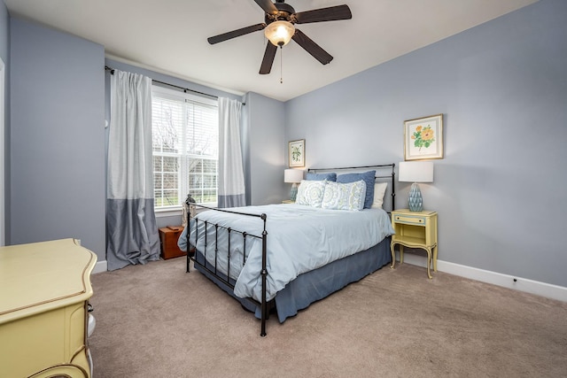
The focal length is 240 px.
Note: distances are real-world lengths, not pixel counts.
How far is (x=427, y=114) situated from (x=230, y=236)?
2.80 m

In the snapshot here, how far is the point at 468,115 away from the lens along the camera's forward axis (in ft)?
8.86

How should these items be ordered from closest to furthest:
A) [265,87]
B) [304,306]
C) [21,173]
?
1. [304,306]
2. [21,173]
3. [265,87]

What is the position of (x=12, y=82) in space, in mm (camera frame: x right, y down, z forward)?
(-2785, -1094, 2461)

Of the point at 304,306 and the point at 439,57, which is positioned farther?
the point at 439,57

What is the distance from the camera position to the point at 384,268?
9.91 feet

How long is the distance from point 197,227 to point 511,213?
336cm

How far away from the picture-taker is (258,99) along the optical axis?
458 centimetres

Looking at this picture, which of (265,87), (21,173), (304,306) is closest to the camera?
(304,306)

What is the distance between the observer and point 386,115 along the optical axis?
3396mm

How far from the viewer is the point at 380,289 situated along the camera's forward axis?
2.44 meters

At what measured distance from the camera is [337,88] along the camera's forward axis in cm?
402

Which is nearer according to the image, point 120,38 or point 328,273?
point 328,273

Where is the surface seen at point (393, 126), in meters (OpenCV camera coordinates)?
(1.53, -0.87, 3.32)

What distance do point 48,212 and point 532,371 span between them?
432 cm

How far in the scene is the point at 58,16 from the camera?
246 centimetres

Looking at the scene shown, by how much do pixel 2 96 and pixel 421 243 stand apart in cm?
455

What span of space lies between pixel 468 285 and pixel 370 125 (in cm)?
233

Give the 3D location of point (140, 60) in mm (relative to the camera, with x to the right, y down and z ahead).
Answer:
(-2002, -1797, 3346)

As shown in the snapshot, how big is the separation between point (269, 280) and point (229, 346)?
1.63 feet

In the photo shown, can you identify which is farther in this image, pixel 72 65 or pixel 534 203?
pixel 72 65

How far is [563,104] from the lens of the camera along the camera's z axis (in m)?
2.18

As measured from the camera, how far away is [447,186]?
286 centimetres
